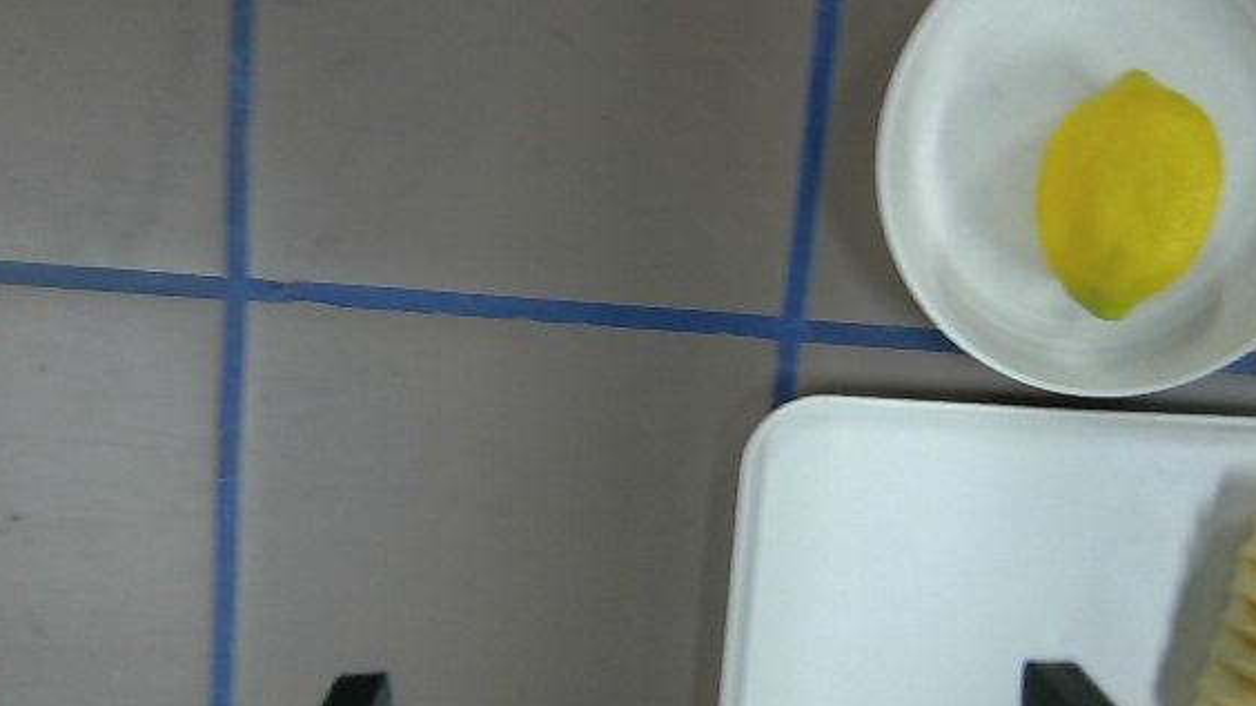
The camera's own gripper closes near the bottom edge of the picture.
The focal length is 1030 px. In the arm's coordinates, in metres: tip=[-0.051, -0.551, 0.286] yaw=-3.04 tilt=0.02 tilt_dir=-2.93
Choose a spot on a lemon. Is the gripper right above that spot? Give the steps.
Lemon: pixel (1132, 174)
Going straight down, the gripper lands at: (641, 388)
Gap right in the picture ≈ 0.177 m
Gap up in the picture ≈ 0.086 m
Picture right, in the arm's axes = (cos(yaw), sin(yaw)) = (cos(-3.04), sin(-3.04)) = (-0.995, -0.101)
Picture up, in the arm's axes = (-sin(yaw), cos(yaw)) = (0.101, -0.995)
Move = gap right · picture right + gap up · picture up = 0.177 · (-0.995, -0.101) + 0.086 · (0.101, -0.995) = (-0.167, -0.103) m
Target = tip + move = (-0.051, -0.551) + (-0.167, -0.103) = (-0.218, -0.654) m
Distance to move = √((-0.167)² + (-0.103)²) = 0.196 m
Lined up (within 0.02 m)? 0.196 ≥ 0.02, so no
